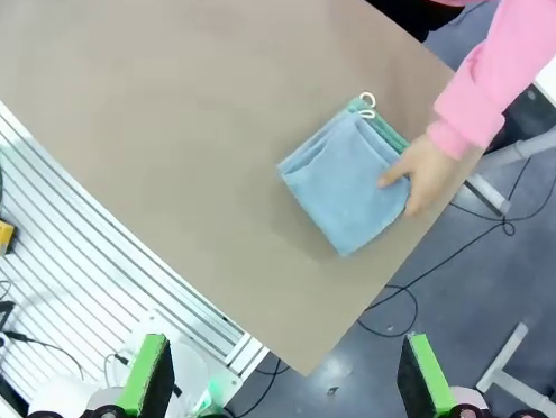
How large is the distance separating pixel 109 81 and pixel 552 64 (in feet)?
2.943

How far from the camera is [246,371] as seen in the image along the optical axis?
780 mm

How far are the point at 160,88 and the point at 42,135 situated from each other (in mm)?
248

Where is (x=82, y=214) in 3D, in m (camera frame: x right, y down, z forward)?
(-0.417, 0.008, 0.800)

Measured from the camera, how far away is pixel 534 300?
5.013 feet

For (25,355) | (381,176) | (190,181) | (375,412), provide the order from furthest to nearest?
(375,412), (25,355), (190,181), (381,176)

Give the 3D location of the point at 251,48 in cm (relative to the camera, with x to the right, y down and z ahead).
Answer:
(-4.9, -28.4, 68.4)

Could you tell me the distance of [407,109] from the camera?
67.8 cm

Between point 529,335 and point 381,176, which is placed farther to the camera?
point 529,335

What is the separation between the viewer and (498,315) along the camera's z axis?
152.7cm

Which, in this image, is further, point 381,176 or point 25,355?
point 25,355

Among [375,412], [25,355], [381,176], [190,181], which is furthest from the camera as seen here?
[375,412]

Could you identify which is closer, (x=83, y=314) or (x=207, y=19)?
(x=207, y=19)

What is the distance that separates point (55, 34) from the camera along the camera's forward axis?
2.259 feet

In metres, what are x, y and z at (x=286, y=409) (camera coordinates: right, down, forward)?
(0.033, 0.813, 1.516)

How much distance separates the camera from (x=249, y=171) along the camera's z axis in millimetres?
669

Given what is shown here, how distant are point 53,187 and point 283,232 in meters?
0.532

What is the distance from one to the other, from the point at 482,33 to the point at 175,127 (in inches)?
63.62

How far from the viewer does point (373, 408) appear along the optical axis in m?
1.514

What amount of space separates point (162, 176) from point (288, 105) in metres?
0.244

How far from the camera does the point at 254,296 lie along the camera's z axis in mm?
655

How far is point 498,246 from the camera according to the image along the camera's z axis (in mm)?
1545

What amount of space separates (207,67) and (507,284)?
1509mm
